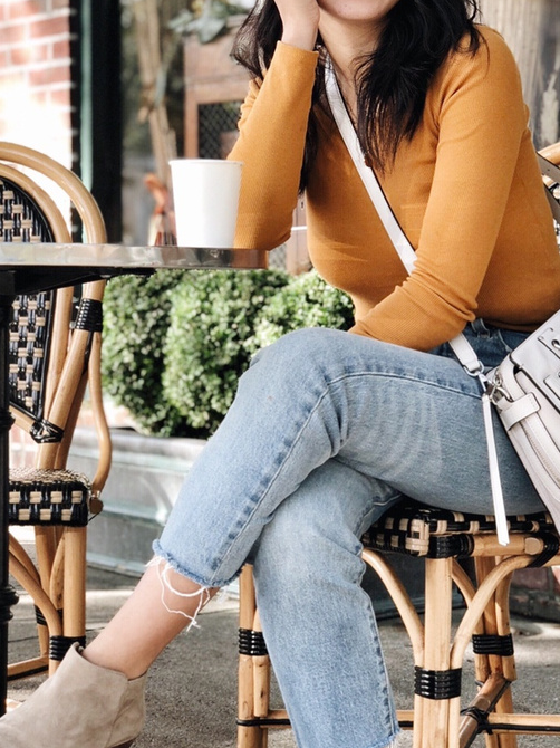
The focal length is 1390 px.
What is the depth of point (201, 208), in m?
1.78
